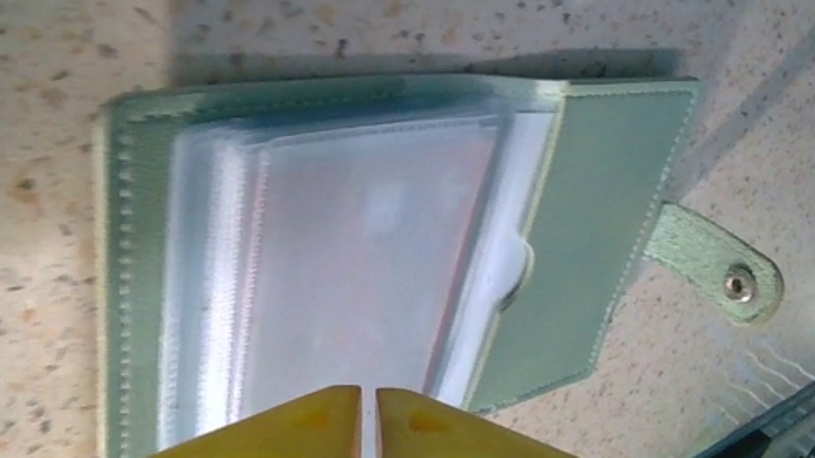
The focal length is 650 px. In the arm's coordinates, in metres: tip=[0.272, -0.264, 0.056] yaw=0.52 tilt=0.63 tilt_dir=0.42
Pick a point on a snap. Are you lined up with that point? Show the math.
Snap: at (739, 286)
Where the gripper would land, going straight down: (264, 300)
Error right in the image ≈ 0.131 m
Error up in the image ≈ -0.041 m, ignoring height (the point only appears above the landing spot because of the viewpoint)
Image right, in the arm's axes = (cos(yaw), sin(yaw)) = (cos(0.52), sin(0.52)) = (0.868, 0.497)
Image up, in the arm's axes = (-sin(yaw), cos(yaw)) = (-0.497, 0.868)
Move = error right × image right + error up × image up = 0.131 × (0.868, 0.497) + (-0.041) × (-0.497, 0.868) = (0.134, 0.030) m
New position = tip + move = (0.272, -0.264) + (0.134, 0.030) = (0.406, -0.234) m
Length of the move = √(0.134² + 0.030²) = 0.137 m
Lined up (within 0.02 m)? 0.137 ≥ 0.02, so no
